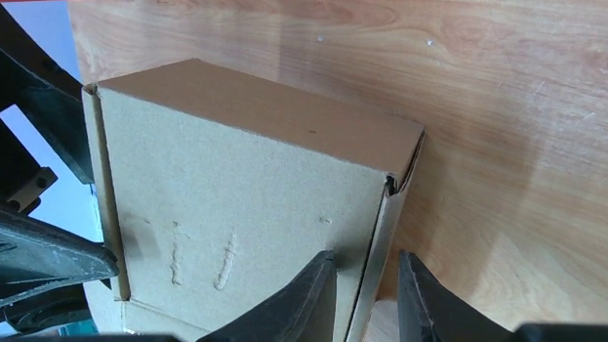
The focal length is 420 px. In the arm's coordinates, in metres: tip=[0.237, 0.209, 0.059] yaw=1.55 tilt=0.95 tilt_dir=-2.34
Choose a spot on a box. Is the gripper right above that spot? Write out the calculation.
Box: at (254, 172)
Where the gripper would land: (437, 227)
Gap right in the image: about -0.021 m
Gap up in the image: about 0.032 m
Image right, in the arm's axes = (cos(yaw), sin(yaw)) = (cos(1.55), sin(1.55)) = (0.021, 1.000)
Image up, in the arm's axes = (-sin(yaw), cos(yaw)) = (-1.000, 0.021)
Move = gap right * image right + gap up * image up = -0.021 * (0.021, 1.000) + 0.032 * (-1.000, 0.021) = (-0.032, -0.020) m
Goal = tip + move = (0.237, 0.209) + (-0.032, -0.020) = (0.205, 0.189) m
Length of the move = sqrt((-0.032)^2 + (-0.020)^2) = 0.038 m
Lined up (within 0.02 m)? 0.038 >= 0.02, so no
